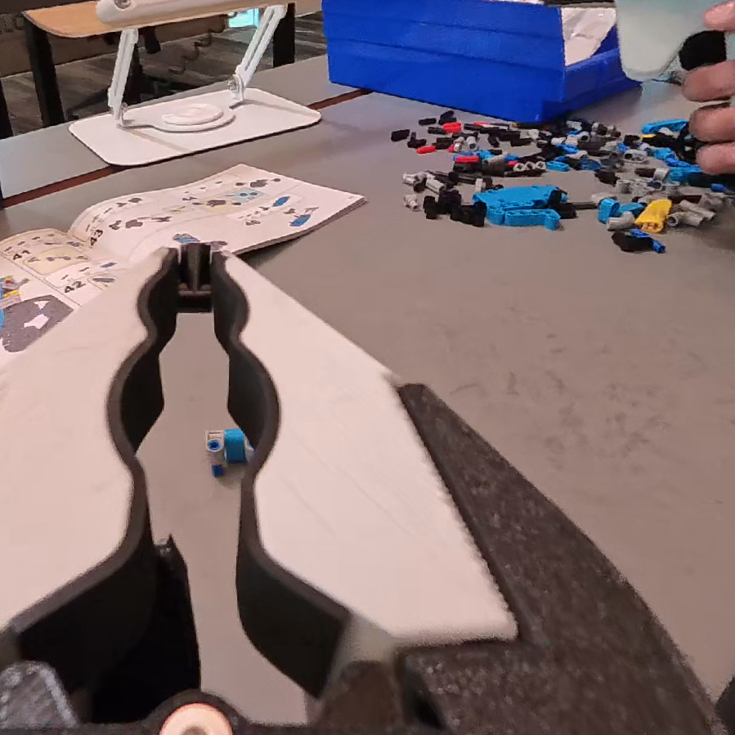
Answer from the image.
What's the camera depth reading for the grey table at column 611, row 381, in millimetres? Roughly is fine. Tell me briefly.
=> 337 mm, roughly.
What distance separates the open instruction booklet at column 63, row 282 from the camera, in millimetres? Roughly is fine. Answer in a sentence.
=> The open instruction booklet at column 63, row 282 sits about 346 mm away.
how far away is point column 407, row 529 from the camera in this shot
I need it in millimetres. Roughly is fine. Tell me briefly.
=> About 78 mm from the camera.
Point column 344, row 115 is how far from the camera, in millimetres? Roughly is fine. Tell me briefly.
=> Close to 659 mm.
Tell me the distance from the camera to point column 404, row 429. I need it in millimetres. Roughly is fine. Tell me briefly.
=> 92 mm or so.
